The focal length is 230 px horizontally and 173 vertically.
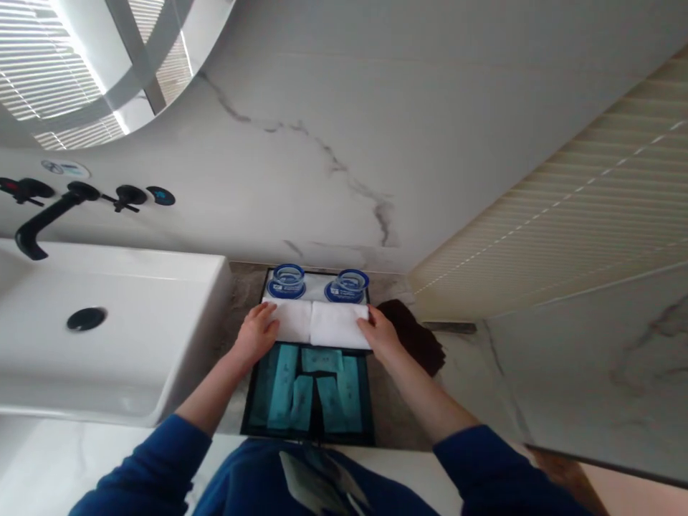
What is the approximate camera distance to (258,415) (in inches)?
15.78

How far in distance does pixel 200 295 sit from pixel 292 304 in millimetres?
223

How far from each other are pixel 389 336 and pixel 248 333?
0.244 m

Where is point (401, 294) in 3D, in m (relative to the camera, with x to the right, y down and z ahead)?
(0.164, 0.146, 0.741)

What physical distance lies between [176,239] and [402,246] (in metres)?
0.585

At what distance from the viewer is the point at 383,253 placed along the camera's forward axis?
0.685m

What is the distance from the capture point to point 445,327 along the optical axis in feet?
5.424

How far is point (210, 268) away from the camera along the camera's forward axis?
0.479m

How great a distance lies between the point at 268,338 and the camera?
0.360 metres

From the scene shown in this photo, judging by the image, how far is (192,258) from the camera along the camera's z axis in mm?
469

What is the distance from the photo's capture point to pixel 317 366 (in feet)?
1.621

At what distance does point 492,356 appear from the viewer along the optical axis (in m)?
1.604

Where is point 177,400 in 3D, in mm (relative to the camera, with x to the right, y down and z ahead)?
(-245, 287, 289)

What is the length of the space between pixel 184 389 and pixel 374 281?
0.595 metres

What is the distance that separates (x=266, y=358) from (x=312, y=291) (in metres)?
0.227

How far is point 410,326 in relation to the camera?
618mm

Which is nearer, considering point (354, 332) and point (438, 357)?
point (354, 332)

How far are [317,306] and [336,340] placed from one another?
0.304 ft

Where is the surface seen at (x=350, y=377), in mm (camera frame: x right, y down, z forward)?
(11, 341, 502)
